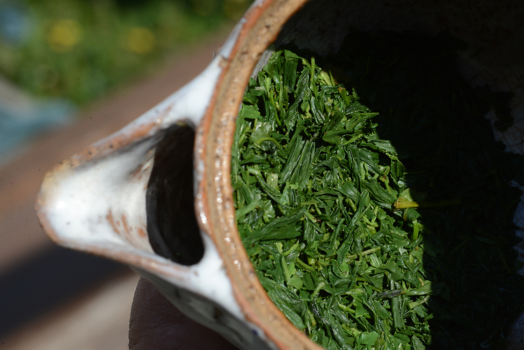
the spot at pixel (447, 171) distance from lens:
369mm
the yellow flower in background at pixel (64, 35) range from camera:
584mm
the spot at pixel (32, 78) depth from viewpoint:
581mm
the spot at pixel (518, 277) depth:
366mm
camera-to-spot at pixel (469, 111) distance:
372mm
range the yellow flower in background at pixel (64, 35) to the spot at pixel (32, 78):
50mm
